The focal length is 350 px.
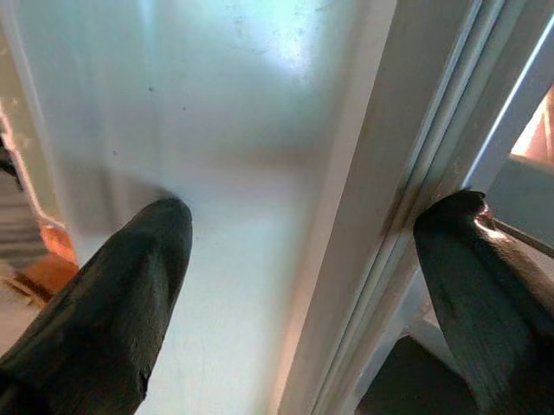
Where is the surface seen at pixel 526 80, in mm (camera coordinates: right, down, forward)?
(53, -25, 72)

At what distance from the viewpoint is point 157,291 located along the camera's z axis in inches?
2.77

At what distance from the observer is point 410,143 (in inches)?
3.24

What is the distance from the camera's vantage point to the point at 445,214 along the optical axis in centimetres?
8.1

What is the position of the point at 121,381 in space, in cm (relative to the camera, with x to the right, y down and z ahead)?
(-2.7, 3.2, 6.0)

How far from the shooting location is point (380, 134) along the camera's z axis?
0.287 feet

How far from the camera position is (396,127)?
0.083 m

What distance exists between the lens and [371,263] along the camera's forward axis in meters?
0.103

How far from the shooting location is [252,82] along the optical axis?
89mm

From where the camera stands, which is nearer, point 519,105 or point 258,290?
point 519,105

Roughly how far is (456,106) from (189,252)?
0.233ft

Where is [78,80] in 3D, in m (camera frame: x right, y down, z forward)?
(-0.050, -0.030, 0.086)

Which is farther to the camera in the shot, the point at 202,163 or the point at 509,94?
the point at 202,163

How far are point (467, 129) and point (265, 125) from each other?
0.163ft

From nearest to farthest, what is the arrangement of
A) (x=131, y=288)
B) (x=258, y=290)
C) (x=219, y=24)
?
(x=131, y=288)
(x=219, y=24)
(x=258, y=290)

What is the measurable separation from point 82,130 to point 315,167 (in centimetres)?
6.5

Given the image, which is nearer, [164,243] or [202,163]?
[164,243]

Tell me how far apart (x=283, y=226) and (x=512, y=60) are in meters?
0.074

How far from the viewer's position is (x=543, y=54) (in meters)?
0.068

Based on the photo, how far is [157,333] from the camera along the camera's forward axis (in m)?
0.073

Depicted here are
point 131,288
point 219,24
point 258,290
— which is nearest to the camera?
point 131,288

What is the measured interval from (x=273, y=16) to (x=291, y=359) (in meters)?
0.142
